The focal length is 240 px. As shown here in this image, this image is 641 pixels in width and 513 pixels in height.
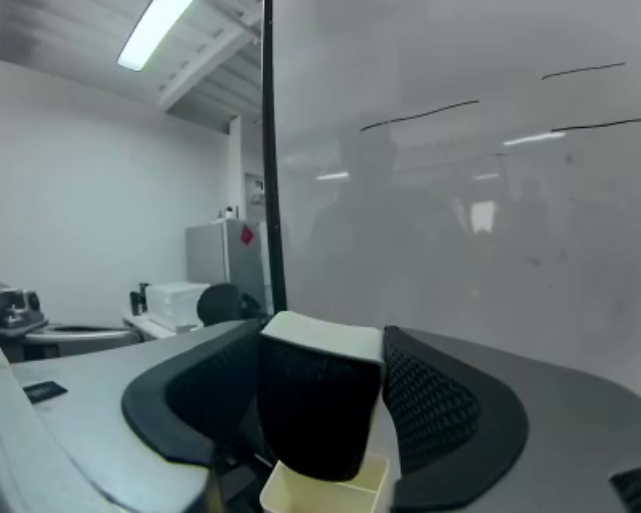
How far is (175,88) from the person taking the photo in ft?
5.97

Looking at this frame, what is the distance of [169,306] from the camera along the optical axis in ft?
4.90

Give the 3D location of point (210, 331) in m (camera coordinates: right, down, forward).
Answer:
(-0.042, 0.030, 0.092)

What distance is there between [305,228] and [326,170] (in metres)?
0.07

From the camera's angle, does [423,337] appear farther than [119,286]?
No

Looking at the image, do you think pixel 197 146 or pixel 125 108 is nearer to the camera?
pixel 125 108

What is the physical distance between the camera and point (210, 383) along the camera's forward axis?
2.98 inches

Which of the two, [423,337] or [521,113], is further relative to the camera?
[521,113]

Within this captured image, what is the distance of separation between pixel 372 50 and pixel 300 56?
11.4 cm

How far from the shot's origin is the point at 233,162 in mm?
2839

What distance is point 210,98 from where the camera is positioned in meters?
2.36

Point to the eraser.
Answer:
[318,417]

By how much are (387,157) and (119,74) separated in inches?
114.13

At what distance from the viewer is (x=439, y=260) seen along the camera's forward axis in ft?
0.74

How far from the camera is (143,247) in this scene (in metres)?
2.03

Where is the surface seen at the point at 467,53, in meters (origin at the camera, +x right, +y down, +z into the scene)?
(0.164, -0.213, 0.179)

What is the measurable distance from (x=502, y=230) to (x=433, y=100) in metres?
0.15

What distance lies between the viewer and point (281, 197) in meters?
0.31
